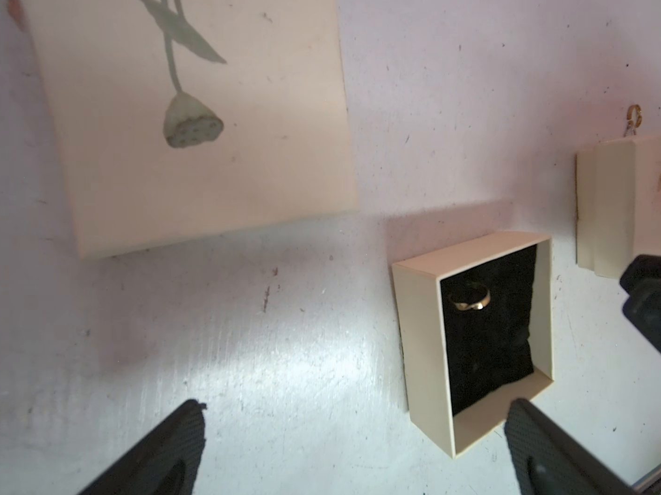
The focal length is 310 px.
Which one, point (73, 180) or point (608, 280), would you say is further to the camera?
point (608, 280)

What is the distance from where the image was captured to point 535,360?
178 mm

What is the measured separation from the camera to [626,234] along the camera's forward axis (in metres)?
0.194

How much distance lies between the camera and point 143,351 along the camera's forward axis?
116mm

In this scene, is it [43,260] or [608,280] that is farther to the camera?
[608,280]

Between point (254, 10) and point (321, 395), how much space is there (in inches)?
5.69

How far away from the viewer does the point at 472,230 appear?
178 mm

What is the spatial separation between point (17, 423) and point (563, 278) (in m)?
0.298

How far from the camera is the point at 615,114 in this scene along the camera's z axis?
0.232 metres

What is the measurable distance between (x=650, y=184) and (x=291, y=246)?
0.787ft

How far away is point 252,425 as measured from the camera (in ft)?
0.446

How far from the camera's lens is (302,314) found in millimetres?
140

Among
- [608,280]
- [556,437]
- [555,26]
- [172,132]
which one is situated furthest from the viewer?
[608,280]

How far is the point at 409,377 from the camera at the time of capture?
16.4 centimetres

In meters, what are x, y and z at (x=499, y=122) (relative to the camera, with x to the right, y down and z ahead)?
(0.101, -0.069, 0.178)

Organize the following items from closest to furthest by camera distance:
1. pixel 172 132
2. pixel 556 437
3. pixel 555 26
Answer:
pixel 556 437 → pixel 172 132 → pixel 555 26

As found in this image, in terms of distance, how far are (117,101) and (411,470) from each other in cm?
20.7

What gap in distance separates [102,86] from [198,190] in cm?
3.3

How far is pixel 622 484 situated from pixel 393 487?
0.140 meters

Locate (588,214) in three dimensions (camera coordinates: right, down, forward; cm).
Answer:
(18.7, -2.2, 21.3)

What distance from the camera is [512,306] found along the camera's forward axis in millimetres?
167

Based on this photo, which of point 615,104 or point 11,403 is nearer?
point 11,403

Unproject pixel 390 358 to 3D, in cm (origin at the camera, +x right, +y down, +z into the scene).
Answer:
(3.2, 5.4, 16.3)
